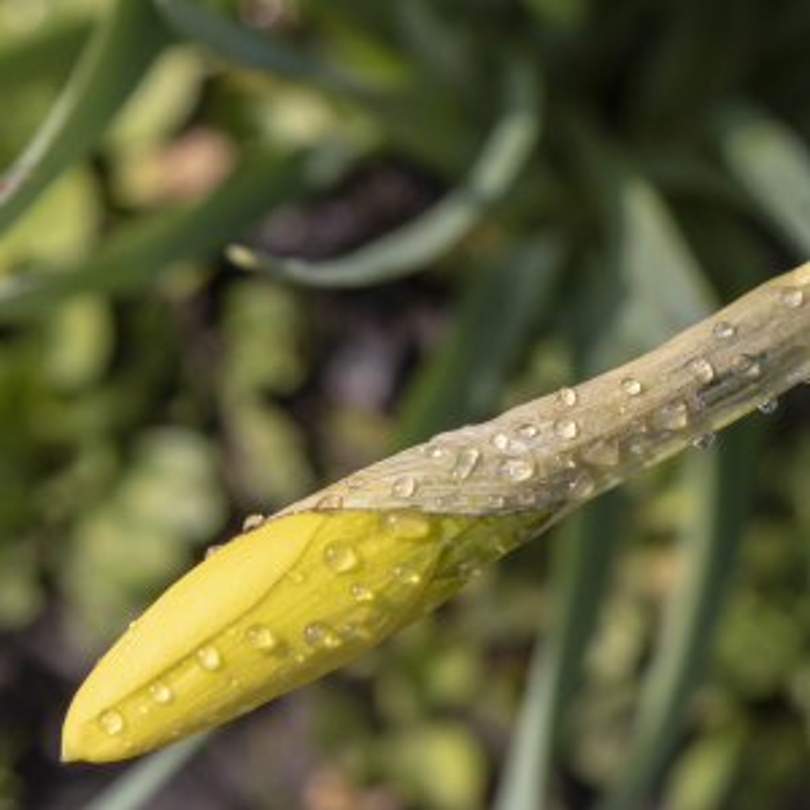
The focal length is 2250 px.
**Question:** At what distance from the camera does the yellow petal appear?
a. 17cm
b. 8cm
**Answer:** a.

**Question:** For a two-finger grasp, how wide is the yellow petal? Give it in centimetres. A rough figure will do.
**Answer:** 1cm

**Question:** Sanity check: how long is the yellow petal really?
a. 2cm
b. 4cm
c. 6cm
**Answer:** b.

